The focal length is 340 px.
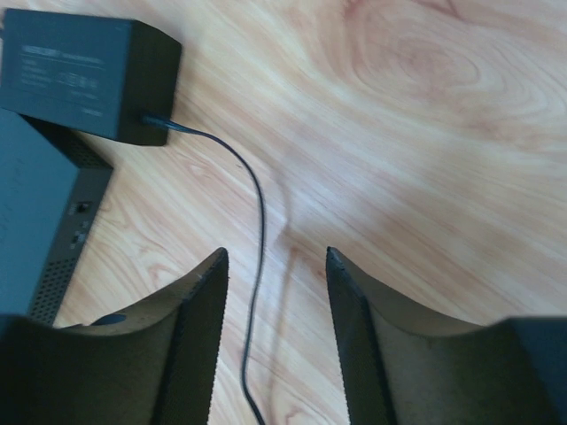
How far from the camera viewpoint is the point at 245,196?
17.9 cm

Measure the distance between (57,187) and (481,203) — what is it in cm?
22.5

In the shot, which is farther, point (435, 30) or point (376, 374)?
point (435, 30)

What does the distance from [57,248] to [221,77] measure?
15.1cm

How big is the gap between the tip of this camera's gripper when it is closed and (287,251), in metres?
0.023

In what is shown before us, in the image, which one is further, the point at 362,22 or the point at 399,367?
the point at 362,22

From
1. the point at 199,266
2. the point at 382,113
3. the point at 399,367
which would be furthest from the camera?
the point at 382,113

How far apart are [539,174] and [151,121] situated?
0.172 metres

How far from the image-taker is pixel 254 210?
17.7cm

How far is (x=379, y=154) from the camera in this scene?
0.149m

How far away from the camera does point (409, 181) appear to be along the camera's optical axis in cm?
14.4

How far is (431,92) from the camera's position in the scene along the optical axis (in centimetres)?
13.8

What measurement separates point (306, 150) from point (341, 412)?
0.419 ft

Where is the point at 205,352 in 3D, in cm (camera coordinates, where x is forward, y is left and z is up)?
(10.2, 2.2, -4.2)

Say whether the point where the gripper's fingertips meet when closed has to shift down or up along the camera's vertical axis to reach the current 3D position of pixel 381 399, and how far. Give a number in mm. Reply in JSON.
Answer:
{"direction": "down", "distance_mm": 19}

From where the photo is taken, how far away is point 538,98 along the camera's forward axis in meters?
0.123

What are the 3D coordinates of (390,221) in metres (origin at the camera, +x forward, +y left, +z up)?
(0.149, -0.048, -0.005)

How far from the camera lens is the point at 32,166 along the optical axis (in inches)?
8.40

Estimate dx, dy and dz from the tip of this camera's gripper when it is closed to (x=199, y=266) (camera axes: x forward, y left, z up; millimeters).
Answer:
(-28, 27, 1)

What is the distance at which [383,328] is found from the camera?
0.230 ft

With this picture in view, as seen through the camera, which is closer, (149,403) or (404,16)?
(149,403)

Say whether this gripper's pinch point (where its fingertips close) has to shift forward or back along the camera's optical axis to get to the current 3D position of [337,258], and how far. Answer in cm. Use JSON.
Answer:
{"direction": "back", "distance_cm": 1.9}

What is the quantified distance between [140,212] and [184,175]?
0.042m

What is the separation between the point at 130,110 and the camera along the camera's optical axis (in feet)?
0.556

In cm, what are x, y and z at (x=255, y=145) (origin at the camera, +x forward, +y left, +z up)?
(17.4, 1.2, 3.3)

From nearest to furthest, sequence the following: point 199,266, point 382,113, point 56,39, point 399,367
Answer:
point 399,367 → point 199,266 → point 382,113 → point 56,39

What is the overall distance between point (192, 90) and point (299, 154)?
0.239 ft
